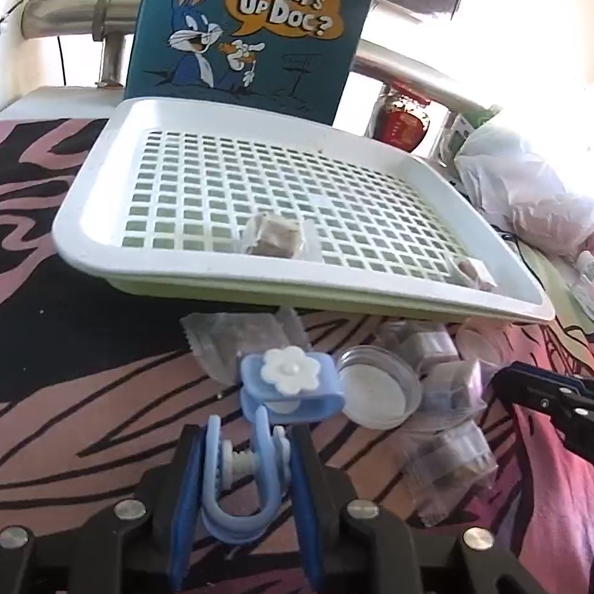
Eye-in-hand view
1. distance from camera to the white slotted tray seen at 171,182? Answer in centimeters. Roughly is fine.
Looks like 24cm.
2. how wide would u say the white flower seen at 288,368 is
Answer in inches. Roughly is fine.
About 1in.
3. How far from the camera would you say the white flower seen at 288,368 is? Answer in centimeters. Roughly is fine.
It's 14cm away.
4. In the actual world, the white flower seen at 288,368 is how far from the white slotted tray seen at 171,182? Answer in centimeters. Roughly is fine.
Roughly 17cm.
